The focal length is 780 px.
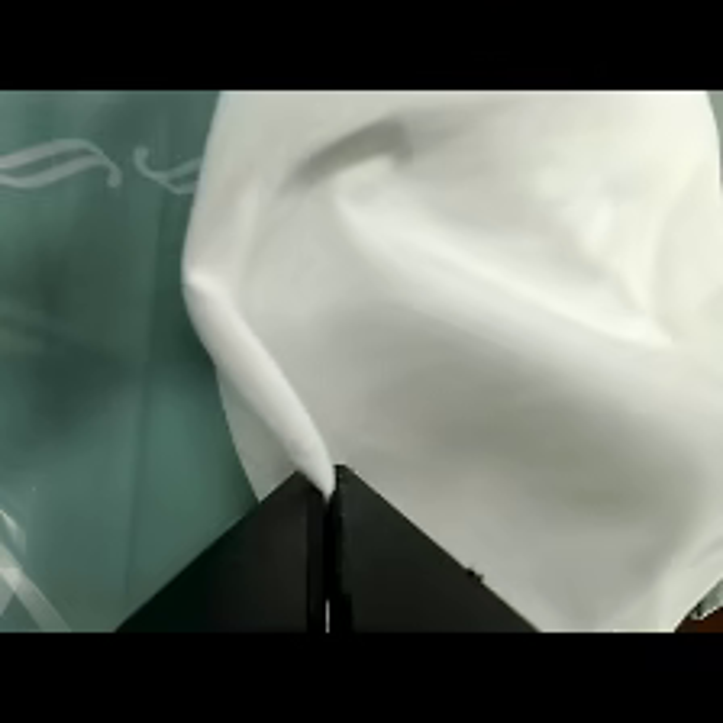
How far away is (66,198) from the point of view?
5.81 inches

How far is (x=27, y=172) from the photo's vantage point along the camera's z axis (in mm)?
142

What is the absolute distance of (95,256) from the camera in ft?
0.508

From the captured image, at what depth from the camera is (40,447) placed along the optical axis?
0.159 m

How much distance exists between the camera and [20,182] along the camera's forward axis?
0.141m

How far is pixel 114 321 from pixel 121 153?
3.4cm

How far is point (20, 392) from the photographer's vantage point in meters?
0.152

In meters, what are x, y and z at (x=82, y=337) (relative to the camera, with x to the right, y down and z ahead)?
(-0.052, -0.008, 0.158)

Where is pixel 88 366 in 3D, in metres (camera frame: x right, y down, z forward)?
(-0.051, -0.002, 0.161)

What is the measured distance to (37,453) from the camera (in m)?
0.159

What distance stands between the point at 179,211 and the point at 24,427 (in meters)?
0.054

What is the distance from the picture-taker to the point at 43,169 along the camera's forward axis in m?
0.143

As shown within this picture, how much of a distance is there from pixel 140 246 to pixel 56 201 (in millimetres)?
19

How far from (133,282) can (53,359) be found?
0.89 inches

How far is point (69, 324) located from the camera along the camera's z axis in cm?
15.5

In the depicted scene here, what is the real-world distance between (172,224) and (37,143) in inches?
1.24

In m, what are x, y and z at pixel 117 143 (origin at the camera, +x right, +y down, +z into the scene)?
(-0.043, -0.045, 0.151)
